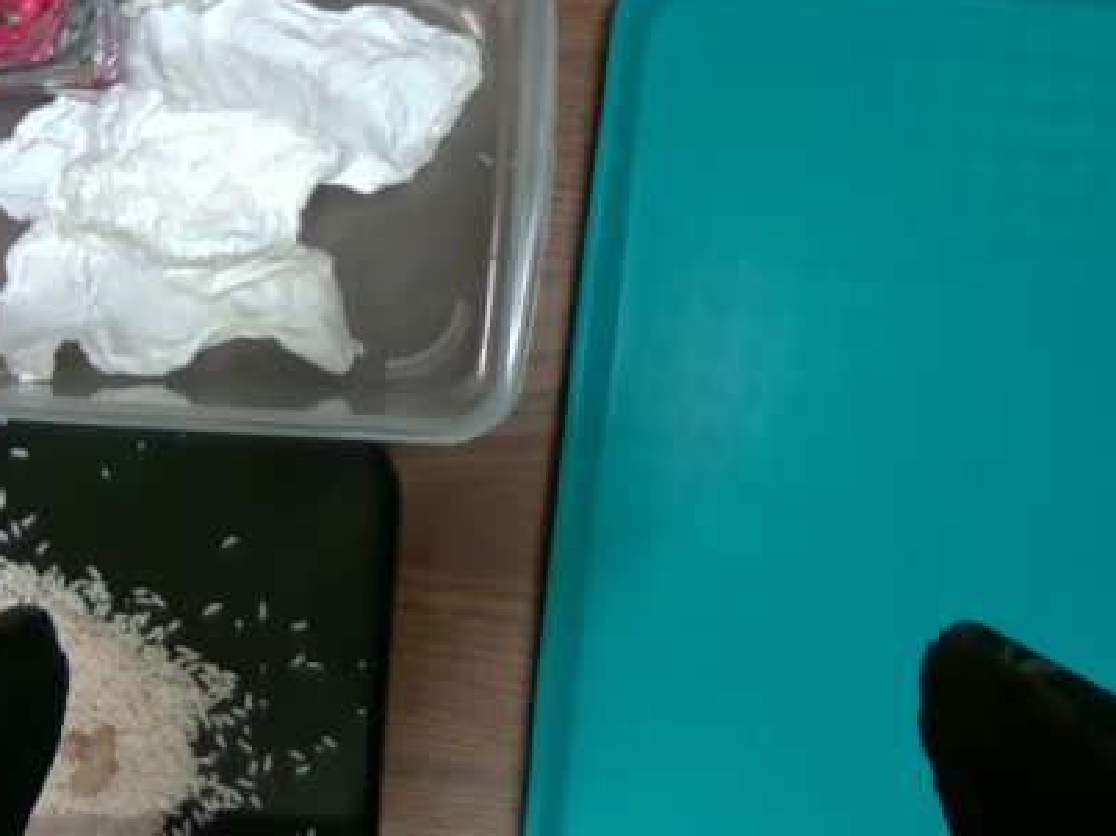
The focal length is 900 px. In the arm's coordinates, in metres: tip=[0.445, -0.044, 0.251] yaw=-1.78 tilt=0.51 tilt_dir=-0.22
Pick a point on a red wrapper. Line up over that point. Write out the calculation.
Red wrapper: at (1, 29)
Spot straight below the gripper: (491, 462)
Offset right in the picture ≈ -0.175 m
Offset up in the picture ≈ 0.156 m
Picture right, in the arm's axes = (cos(yaw), sin(yaw)) = (cos(-1.78), sin(-1.78)) = (-0.208, -0.978)
Picture up, in the arm's axes = (-sin(yaw), cos(yaw)) = (0.978, -0.208)
Move = offset right * picture right + offset up * picture up = -0.175 * (-0.208, -0.978) + 0.156 * (0.978, -0.208) = (0.189, 0.139) m
New position = tip + move = (0.445, -0.044) + (0.189, 0.139) = (0.634, 0.095) m
Length of the move = sqrt(0.189^2 + 0.139^2) = 0.235 m
Lined up before the move (within 0.02 m)? 0.235 >= 0.02, so no
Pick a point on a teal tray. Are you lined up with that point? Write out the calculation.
Teal tray: at (978, 377)
Spot straight below the gripper: (491, 462)
Offset right in the picture ≈ 0.190 m
Offset up in the picture ≈ 0.034 m
Picture right, in the arm's axes = (cos(yaw), sin(yaw)) = (cos(-1.78), sin(-1.78)) = (-0.208, -0.978)
Picture up, in the arm's axes = (-sin(yaw), cos(yaw)) = (0.978, -0.208)
Move = offset right * picture right + offset up * picture up = 0.190 * (-0.208, -0.978) + 0.034 * (0.978, -0.208) = (-0.006, -0.193) m
New position = tip + move = (0.445, -0.044) + (-0.006, -0.193) = (0.439, -0.237) m
Length of the move = sqrt((-0.006)^2 + (-0.193)^2) = 0.193 m
Lined up (within 0.02 m)? 0.193 >= 0.02, so no
